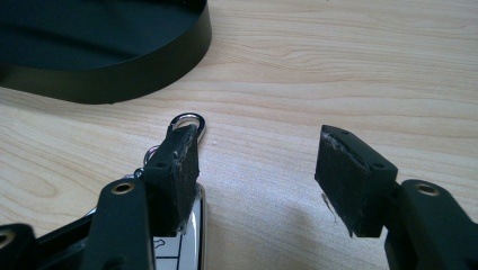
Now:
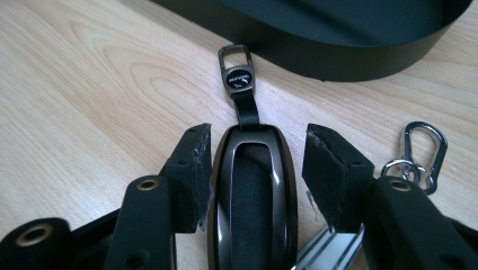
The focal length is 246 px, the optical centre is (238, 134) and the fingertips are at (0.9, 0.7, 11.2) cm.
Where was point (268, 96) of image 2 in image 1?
[57, 129]
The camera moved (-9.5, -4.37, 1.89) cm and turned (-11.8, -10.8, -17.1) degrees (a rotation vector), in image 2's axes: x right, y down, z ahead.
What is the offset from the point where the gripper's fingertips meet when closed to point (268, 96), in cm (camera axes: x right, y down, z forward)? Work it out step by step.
Match in image 1: (57, 129)
Lens distortion: small
Corrected for the turn = (57, 129) rotated by (11.8, 10.8, 17.1) degrees = (130, 38)
Parallax in x = 130 - 268 = -138 px
Pixels from centre = 130 - 238 = -108 px
Depth = (focal length × move right - pixels from centre × move ahead) / parallax = (246 × (-9.5) - (-108) × 1.89) / (-138) = (-2337 - (-204.12)) / (-138) = -2132.88 / (-138) = 15.5 cm
Right of the camera = (x - centre x) × depth / focal length = (268 - 238) × 15.5 / 246 = 1.9 cm
Down from the camera = (y - centre y) × depth / focal length = (96 - 134) × 15.5 / 246 = -2.4 cm
Offset = (right, down, depth) - fingertips = (1.9, -2.4, 15.5) - (0.9, 0.7, 11.2) = (1.0, -3.1, 4.3) cm
Would closing now pinch that exact spot? no
